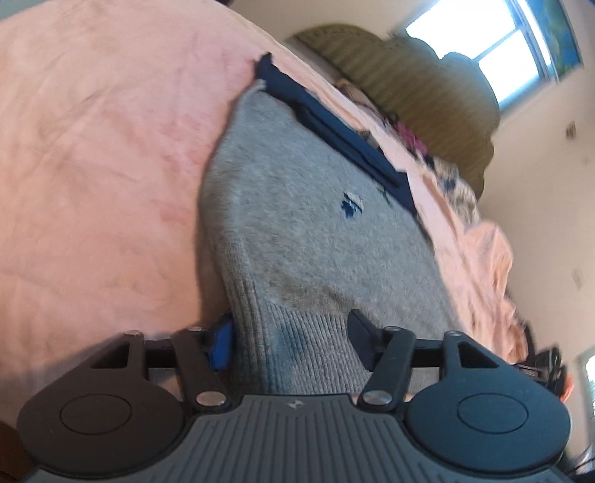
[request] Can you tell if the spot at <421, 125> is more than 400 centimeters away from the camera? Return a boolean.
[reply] False
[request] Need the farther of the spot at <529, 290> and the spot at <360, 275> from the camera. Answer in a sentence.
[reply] The spot at <529, 290> is the more distant one.
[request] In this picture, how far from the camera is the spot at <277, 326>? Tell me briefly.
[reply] Somewhere near 13.8 centimeters.
